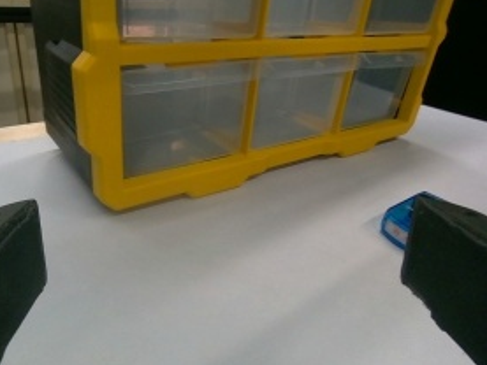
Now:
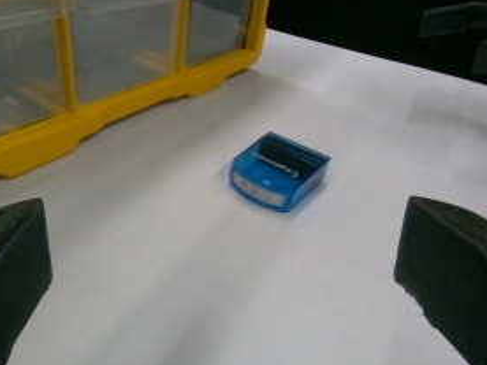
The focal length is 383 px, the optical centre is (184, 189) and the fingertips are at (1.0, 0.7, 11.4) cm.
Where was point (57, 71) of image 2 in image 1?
[241, 121]
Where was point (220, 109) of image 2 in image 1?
[370, 169]
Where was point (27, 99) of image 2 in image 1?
[209, 140]
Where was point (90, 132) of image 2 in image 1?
[255, 173]
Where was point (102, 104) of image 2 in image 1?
[268, 151]
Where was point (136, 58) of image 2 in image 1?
[294, 119]
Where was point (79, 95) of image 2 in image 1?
[252, 142]
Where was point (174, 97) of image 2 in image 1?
[327, 154]
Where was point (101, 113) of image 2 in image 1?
[266, 158]
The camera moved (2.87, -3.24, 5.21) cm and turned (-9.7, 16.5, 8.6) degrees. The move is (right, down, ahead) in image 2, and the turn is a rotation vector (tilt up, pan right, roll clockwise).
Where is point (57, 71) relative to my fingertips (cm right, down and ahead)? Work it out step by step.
In image 1: (241, 121)
Lens distortion: small
Corrected for the turn = (241, 121) rotated by (9.7, -16.5, -8.6) degrees = (114, 51)
Parallax in x = 114 - 57 = 57 px
Pixels from centre = 114 - 184 = -70 px
Depth = (focal length * move right - pixels from centre * move ahead) / parallax = (383 * 2.87 - (-70) * 5.21) / 57 = (1099.21 - (-364.7)) / 57 = 1463.91 / 57 = 25.7 cm
Right of the camera ~ -8.6 cm
Down from the camera ~ -8.0 cm
From the fingertips = (right, down, depth) - fingertips = (-8.6, -8.0, 25.7) - (1.0, 0.7, 11.4) = (-9.6, -8.7, 14.3) cm
Would the fingertips close on that exact spot? no
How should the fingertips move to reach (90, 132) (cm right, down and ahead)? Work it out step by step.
In image 1: (255, 173)
Lens distortion: small
Corrected for the turn = (255, 173) rotated by (9.7, -16.5, -8.6) degrees = (136, 105)
Parallax in x = 136 - 90 = 46 px
Pixels from centre = 136 - 184 = -48 px
Depth = (focal length * move right - pixels from centre * move ahead) / parallax = (383 * 2.87 - (-48) * 5.21) / 46 = (1099.21 - (-250.08)) / 46 = 1349.29 / 46 = 29.3 cm
Right of the camera = (x - centre x) * depth / focal length = (90 - 184) * 29.3 / 383 = -7.2 cm
Down from the camera = (y - centre y) * depth / focal length = (132 - 189) * 29.3 / 383 = -4.4 cm
From the fingertips = (right, down, depth) - fingertips = (-7.2, -4.4, 29.3) - (1.0, 0.7, 11.4) = (-8.2, -5.1, 17.9) cm
Would the fingertips close on that exact spot? no
